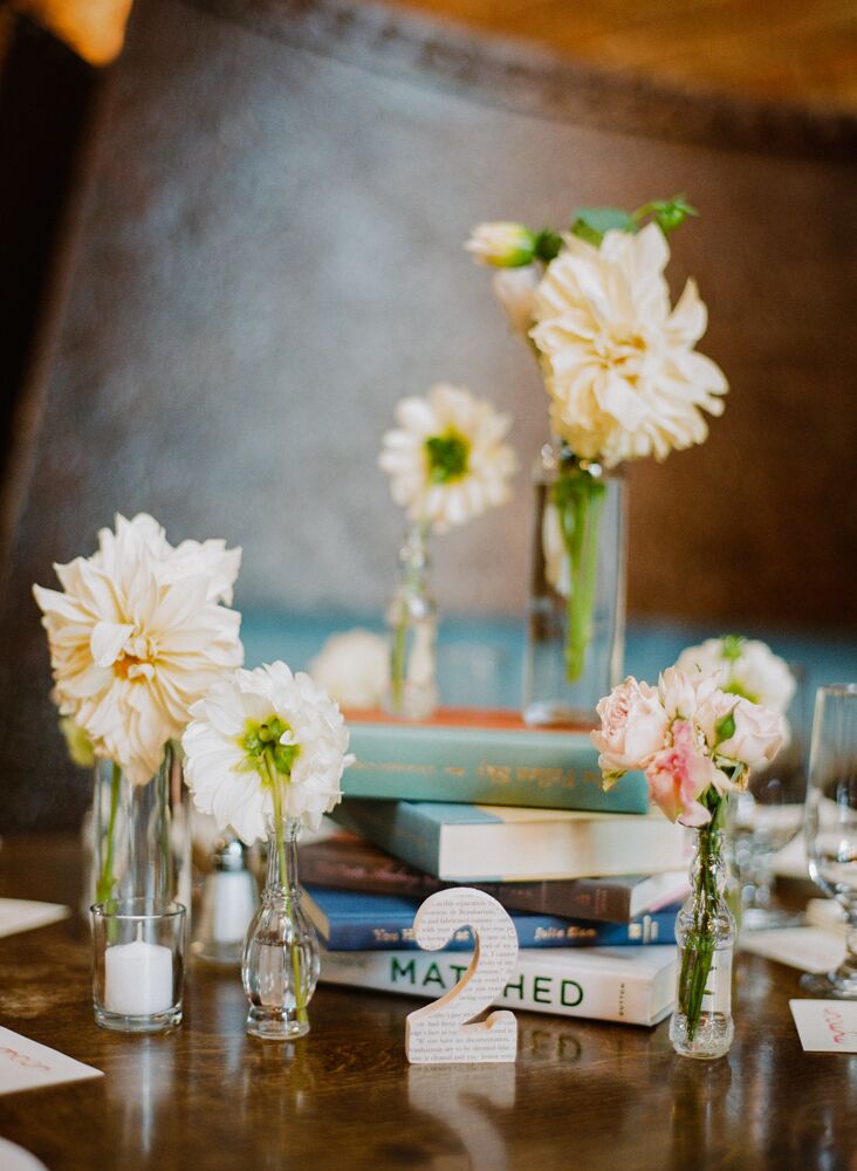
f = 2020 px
Edge to edge, the small glass vase @ (575, 588) spans 6.0 cm.
The span of the teal book @ (514, 840) along its longest direction is 20.2 cm.
For the number 2 cutout, the width is 5.1 cm.
Of the small glass vase @ (575, 588) and the book with green title text @ (530, 979), the object with the longer maximum extent is the book with green title text.
Of the number 2 cutout and the blue book @ (398, 925), the one you would call bigger is the blue book.
The small glass vase @ (575, 588) has a depth from the camera of 127.5 cm.
